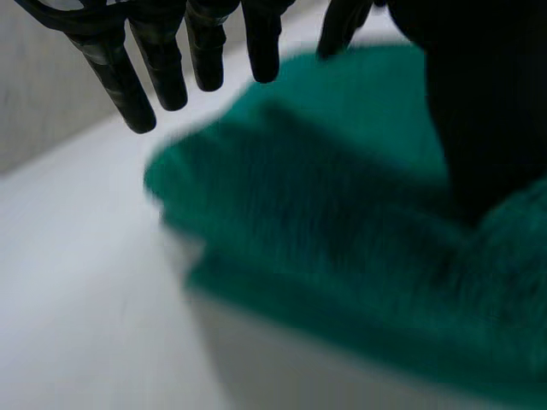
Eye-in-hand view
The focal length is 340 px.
Estimate how far from the lens point (x=66, y=145) is.
Options: 566 mm | 305 mm
Answer:
566 mm
Between point (x=62, y=228) and point (x=139, y=292), which is at greater depth?
Options: point (x=139, y=292) | point (x=62, y=228)
Answer:
point (x=62, y=228)
Which has more distance from the camera: point (x=35, y=241) or point (x=20, y=89)?
Options: point (x=20, y=89) | point (x=35, y=241)
Answer:
point (x=20, y=89)
What depth does the camera see point (x=75, y=202) at?
Options: 193 mm | 416 mm
Answer:
416 mm
What's the camera depth reading for point (x=38, y=83)?
Options: 996 mm | 537 mm | 289 mm | 1847 mm
Answer:
537 mm
